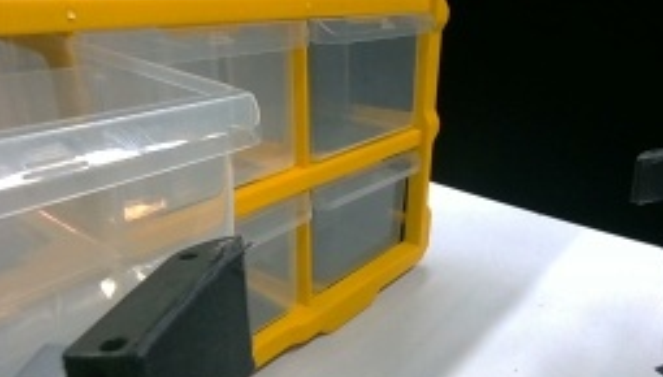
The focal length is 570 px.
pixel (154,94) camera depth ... 0.19 m
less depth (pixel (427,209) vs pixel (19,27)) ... pixel (19,27)
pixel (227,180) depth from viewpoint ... 0.18 m
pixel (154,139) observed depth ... 0.14 m
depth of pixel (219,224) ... 0.18 m
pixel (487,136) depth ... 1.14 m
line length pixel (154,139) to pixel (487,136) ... 1.07 m
